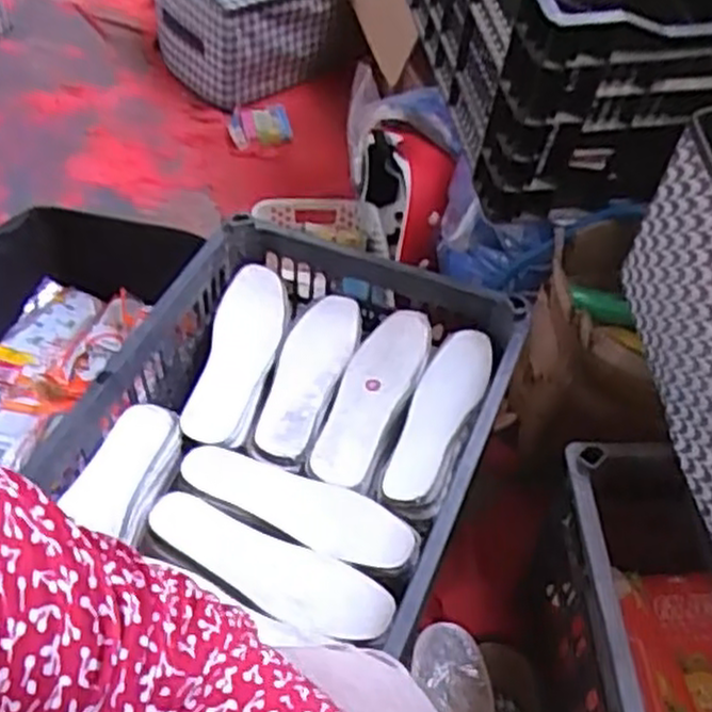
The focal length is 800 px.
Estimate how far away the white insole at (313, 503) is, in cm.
71.6
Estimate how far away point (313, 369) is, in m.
0.80
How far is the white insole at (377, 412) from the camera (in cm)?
79.7
